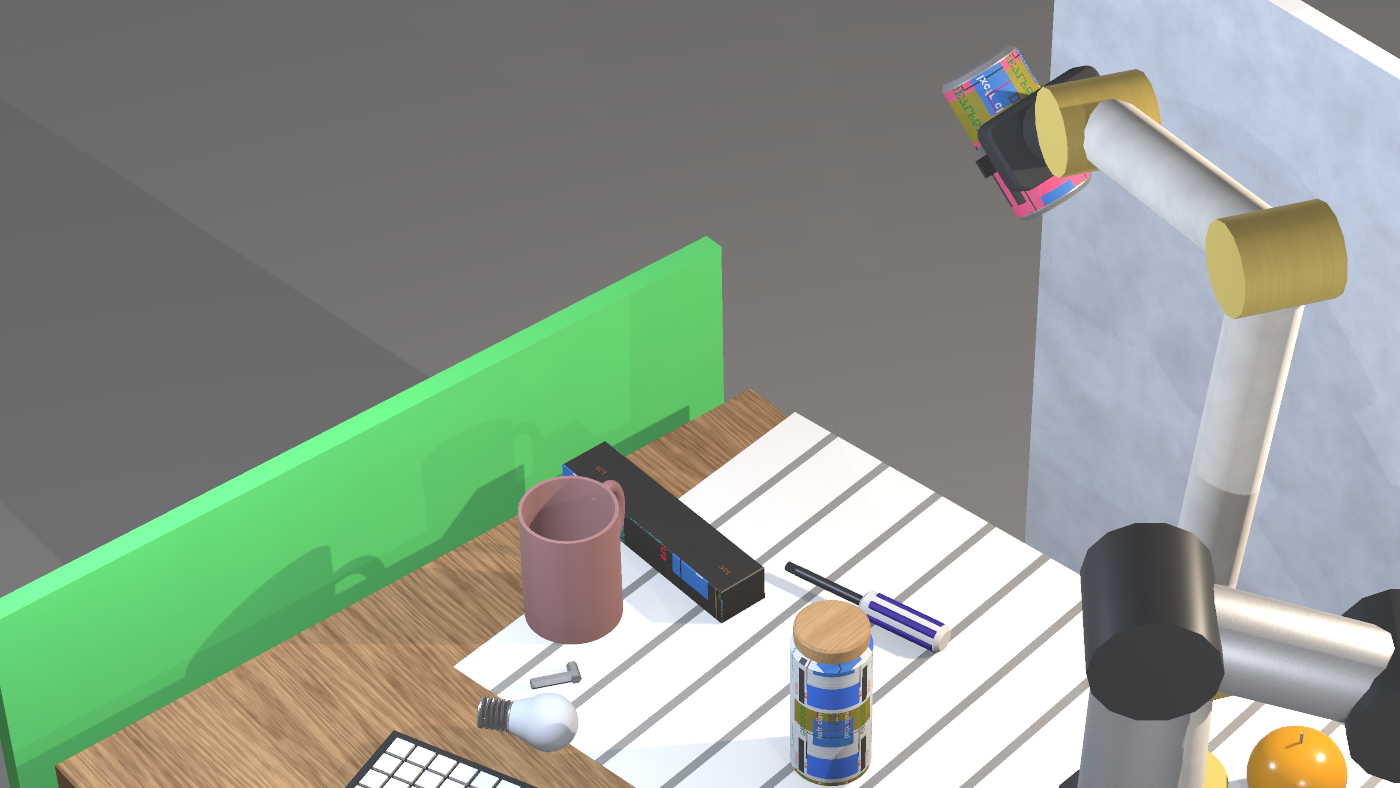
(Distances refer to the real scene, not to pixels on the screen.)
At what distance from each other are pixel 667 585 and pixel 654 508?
6.6cm

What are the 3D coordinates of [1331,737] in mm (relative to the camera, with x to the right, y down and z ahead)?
(488, 266, 2857)

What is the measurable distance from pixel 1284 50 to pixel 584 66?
1929mm

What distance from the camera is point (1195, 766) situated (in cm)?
274.5

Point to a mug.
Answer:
[572,558]

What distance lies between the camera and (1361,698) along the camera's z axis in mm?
2379

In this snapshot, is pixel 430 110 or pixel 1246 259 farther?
pixel 430 110

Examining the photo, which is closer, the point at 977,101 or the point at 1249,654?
the point at 1249,654

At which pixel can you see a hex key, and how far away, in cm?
[558,677], 291.0 cm

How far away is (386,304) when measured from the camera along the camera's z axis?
444.0cm

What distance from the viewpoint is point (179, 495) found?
4185 mm

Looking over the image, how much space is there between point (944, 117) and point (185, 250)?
0.976 meters

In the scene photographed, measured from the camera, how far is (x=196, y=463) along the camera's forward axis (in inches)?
166.37

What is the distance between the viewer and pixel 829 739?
2786 millimetres

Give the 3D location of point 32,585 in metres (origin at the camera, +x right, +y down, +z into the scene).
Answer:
(-0.513, 0.147, 2.841)

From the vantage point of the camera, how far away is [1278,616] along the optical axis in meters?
2.368

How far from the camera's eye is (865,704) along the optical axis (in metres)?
2.780

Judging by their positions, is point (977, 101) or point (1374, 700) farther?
point (977, 101)

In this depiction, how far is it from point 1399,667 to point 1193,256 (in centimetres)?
87.9
